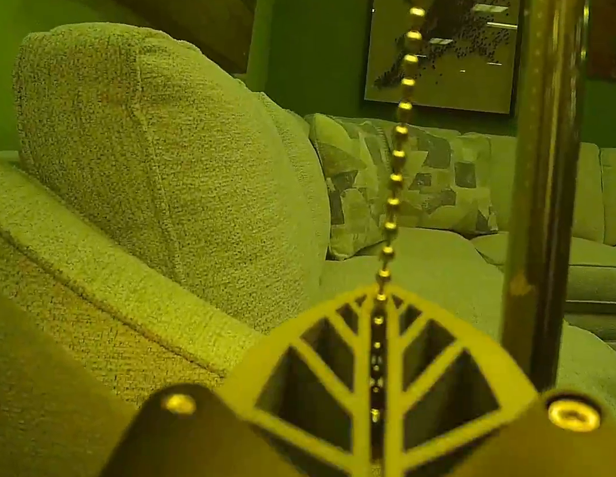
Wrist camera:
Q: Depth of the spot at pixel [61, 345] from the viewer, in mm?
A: 383mm
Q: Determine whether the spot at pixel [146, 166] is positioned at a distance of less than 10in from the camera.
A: Nope
